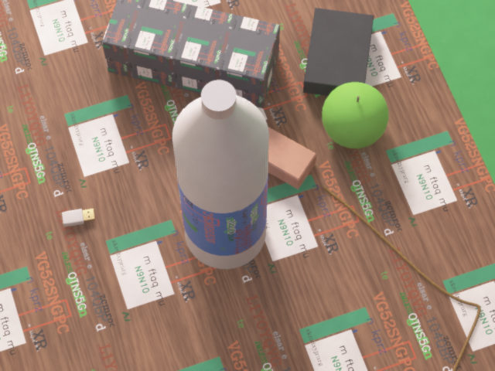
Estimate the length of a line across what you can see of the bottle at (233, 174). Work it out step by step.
Real span: about 8.4 cm
Opposite edges: (177, 174), (267, 174)
Span in the image = 267 - 177 = 90 px
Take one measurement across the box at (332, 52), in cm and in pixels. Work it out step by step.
Real span: about 6.7 cm
Opposite edges: (308, 50), (367, 57)
Span in the image = sqrt((367 - 308)^2 + (57 - 50)^2) = 59 px
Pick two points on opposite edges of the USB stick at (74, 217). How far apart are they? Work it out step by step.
Real span: about 3.4 cm
Opposite edges: (62, 219), (94, 214)
Span in the image = sqrt((94 - 62)^2 + (219 - 214)^2) = 32 px
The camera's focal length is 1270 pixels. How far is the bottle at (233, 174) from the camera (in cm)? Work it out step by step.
Distance = focal length * real span / span in the image = 1270 * 8.4 / 90 = 118.5 cm
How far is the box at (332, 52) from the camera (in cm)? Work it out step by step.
Distance = focal length * real span / span in the image = 1270 * 6.7 / 59 = 144.2 cm
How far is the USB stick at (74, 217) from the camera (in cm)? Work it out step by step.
Distance = focal length * real span / span in the image = 1270 * 3.4 / 32 = 134.9 cm
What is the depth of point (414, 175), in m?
1.389
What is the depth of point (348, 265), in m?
1.347
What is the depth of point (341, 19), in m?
1.438
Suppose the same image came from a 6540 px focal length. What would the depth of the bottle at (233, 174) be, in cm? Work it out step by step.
Distance = focal length * real span / span in the image = 6540 * 8.4 / 90 = 610.4 cm
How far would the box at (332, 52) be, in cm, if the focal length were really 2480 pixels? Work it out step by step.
Distance = focal length * real span / span in the image = 2480 * 6.7 / 59 = 281.6 cm
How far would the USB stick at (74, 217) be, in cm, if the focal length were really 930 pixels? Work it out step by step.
Distance = focal length * real span / span in the image = 930 * 3.4 / 32 = 98.8 cm
